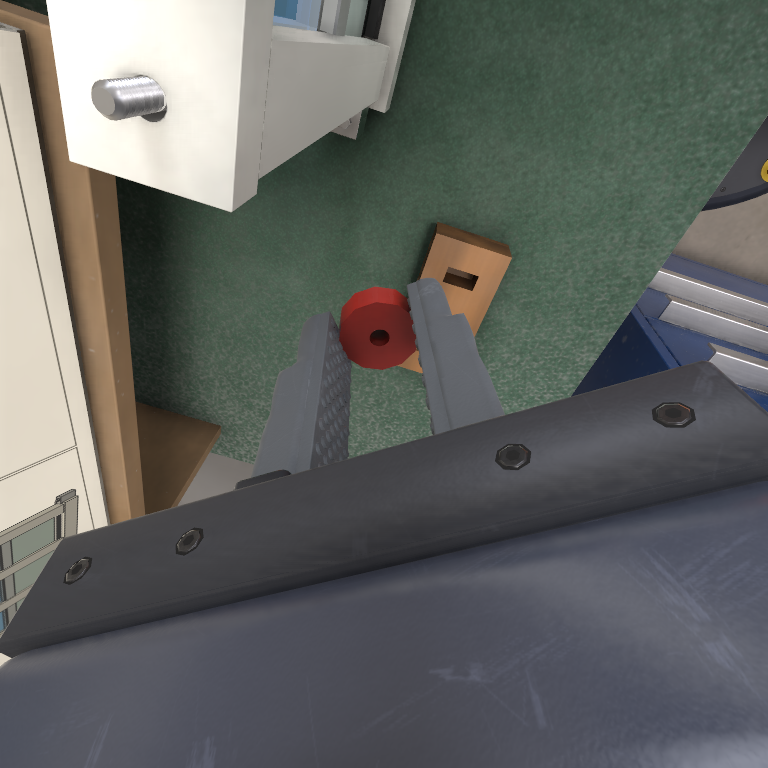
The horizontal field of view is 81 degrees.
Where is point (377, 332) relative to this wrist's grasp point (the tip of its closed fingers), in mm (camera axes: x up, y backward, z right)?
(-3, -2, 0)

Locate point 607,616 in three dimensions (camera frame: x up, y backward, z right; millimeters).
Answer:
(-22, -42, 21)

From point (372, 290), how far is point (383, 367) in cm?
2.7

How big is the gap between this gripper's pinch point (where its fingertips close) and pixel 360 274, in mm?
248

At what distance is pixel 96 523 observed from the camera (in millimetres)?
251

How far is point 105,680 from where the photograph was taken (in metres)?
0.06

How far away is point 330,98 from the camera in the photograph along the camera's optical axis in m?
0.16

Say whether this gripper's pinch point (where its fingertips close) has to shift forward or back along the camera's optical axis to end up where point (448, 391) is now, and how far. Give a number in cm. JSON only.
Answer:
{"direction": "back", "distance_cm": 5.9}

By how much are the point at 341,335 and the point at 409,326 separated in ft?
0.07

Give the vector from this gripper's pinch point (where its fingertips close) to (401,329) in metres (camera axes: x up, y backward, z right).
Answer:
(-0.003, 0.008, 0.008)

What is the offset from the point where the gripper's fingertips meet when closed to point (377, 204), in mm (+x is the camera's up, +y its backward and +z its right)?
(120, -199, -3)

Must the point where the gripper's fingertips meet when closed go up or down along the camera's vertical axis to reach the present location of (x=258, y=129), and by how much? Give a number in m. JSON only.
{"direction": "up", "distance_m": 0.036}

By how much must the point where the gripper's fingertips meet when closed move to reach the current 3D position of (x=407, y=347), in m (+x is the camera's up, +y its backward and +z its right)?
(-0.009, 0.003, 0.010)

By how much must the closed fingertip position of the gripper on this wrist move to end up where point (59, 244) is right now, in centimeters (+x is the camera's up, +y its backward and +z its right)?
(2.9, -0.6, -11.4)

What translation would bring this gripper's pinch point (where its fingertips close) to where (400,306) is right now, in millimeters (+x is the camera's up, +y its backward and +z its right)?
(3, 13, 7)

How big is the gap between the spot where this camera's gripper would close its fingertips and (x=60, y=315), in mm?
122

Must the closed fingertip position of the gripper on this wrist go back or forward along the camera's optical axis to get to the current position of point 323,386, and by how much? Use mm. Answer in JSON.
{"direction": "back", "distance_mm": 36}

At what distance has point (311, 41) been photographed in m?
0.12

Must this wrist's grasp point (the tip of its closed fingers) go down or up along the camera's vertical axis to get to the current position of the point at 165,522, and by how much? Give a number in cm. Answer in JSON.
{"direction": "down", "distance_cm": 4.4}

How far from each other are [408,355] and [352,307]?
26mm
